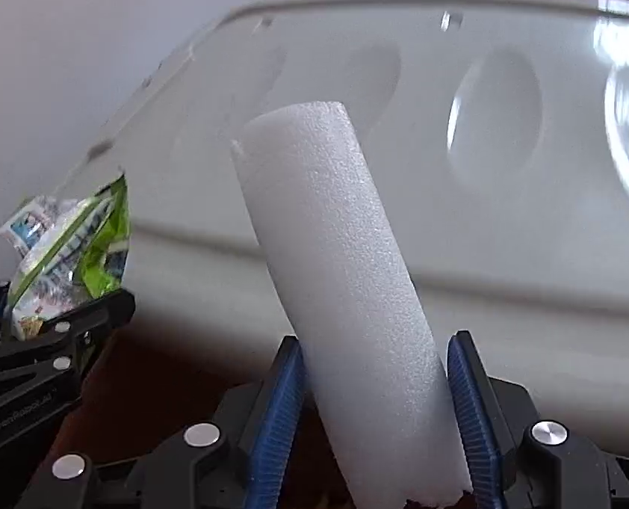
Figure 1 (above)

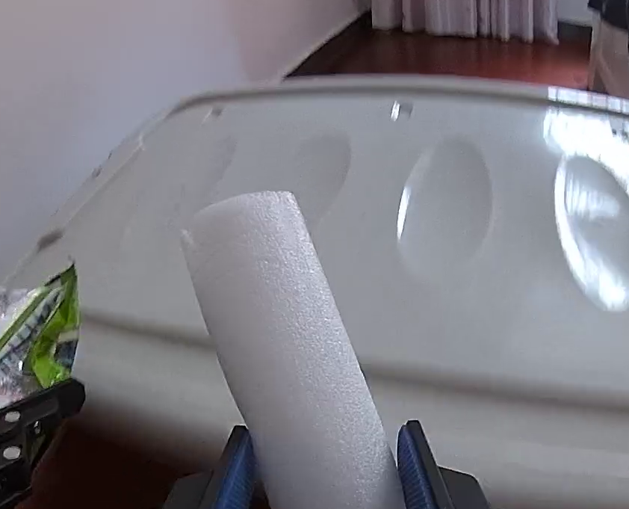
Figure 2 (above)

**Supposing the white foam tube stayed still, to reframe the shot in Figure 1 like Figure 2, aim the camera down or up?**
up

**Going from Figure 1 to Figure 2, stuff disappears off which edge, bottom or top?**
bottom

